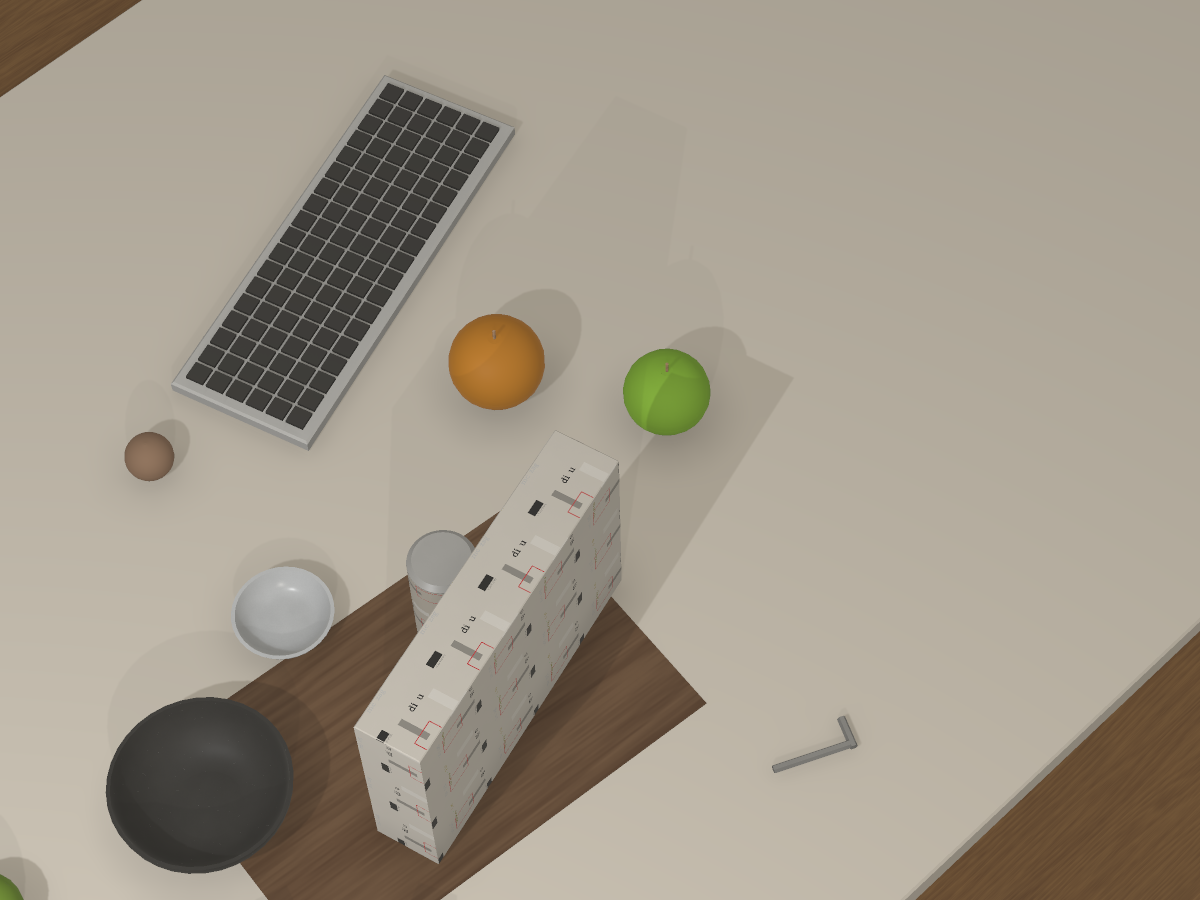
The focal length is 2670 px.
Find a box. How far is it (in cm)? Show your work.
Pixel: (493, 647)
Edge pixels: (377, 825), (613, 458)
Size in the image = √((613 − 377)² + (825 − 458)²) = 436 px
Physical size ≈ 32.5 cm
Depth = focal length × physical size ÷ size in the image = 2670 × 32.5 ÷ 436 = 199.0 cm
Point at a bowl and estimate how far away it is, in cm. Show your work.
Pixel: (282, 612)
Edge pixels: (231, 613), (333, 613)
Size in the image = 333 − 231 = 102 px
Physical size ≈ 7.9 cm
Depth = focal length × physical size ÷ size in the image = 2670 × 7.9 ÷ 102 = 206.8 cm
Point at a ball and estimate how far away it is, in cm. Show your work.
Pixel: (149, 456)
Edge pixels: (124, 456), (173, 456)
Size in the image = 173 − 124 = 49 px
Physical size ≈ 3.9 cm
Depth = focal length × physical size ÷ size in the image = 2670 × 3.9 ÷ 49 = 212.5 cm
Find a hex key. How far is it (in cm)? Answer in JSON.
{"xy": [821, 752], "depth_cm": 202.3}
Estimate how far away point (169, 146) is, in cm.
233.1
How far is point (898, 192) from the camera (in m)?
2.29
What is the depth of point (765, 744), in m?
2.03
